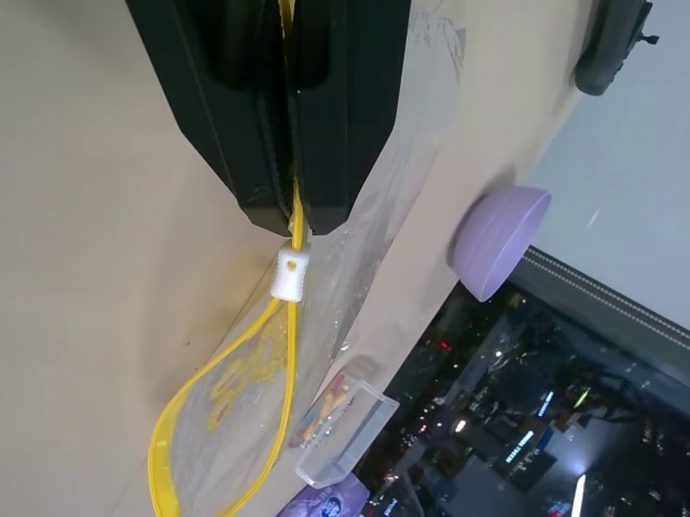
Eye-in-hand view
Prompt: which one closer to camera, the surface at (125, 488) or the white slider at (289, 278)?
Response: the white slider at (289, 278)

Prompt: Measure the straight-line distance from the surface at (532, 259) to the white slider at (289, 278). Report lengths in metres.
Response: 0.671 m

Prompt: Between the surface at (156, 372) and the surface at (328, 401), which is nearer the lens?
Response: the surface at (156, 372)

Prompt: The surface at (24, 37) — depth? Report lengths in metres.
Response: 0.088 m

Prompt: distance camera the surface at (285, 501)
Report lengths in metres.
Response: 0.496 m

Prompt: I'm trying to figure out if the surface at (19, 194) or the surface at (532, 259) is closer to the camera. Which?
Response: the surface at (19, 194)

